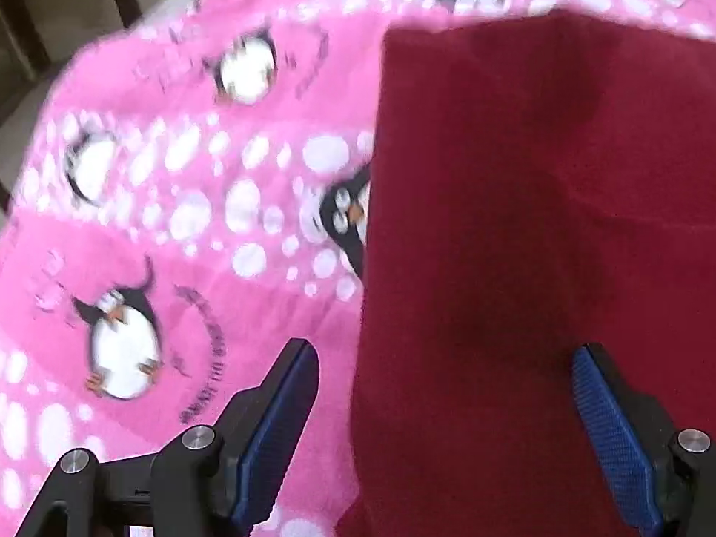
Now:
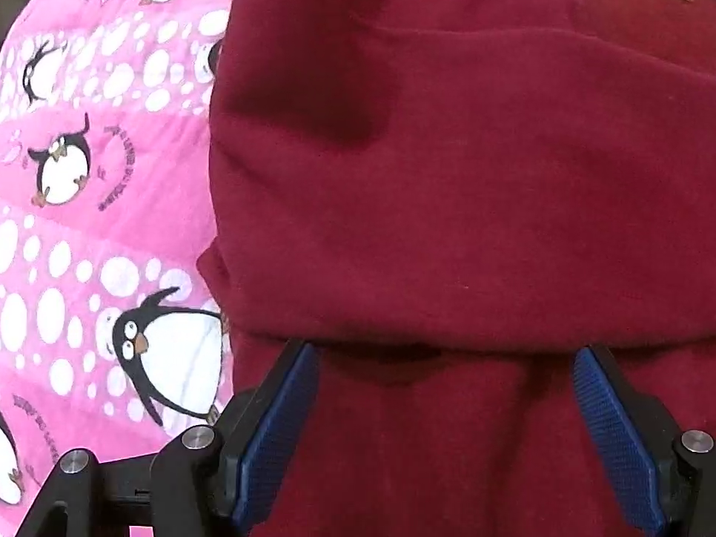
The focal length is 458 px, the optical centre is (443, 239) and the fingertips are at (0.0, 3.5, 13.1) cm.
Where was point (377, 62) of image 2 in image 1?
[584, 255]
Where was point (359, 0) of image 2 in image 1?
[544, 150]
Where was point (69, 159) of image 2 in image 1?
[130, 328]
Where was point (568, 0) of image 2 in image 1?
out of view
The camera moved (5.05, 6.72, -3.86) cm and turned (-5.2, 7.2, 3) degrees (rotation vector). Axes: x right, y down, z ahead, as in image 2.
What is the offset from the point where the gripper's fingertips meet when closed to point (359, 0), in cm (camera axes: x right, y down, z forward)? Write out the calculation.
Match in image 1: (544, 150)
Lens distortion: too large to triangulate
Depth by eye: about 17.2 cm
Right of the camera: about -3.6 cm
Down from the camera: about -10.1 cm
From the fingertips = (right, down, depth) - fingertips = (-3.6, -10.1, 17.2) - (0.0, 3.5, 13.1) = (-3.6, -13.6, 4.1) cm
If I closed now, would that point be between the fingertips? no
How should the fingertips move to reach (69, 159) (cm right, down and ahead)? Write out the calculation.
Match in image 1: (130, 328)
Lens distortion: too large to triangulate
Depth by eye: about 16.6 cm
Right of the camera: about -18.3 cm
Down from the camera: about -4.0 cm
From the fingertips = (right, down, depth) - fingertips = (-18.3, -4.0, 16.6) - (0.0, 3.5, 13.1) = (-18.3, -7.5, 3.5) cm
If I closed now, would that point be between the fingertips? no
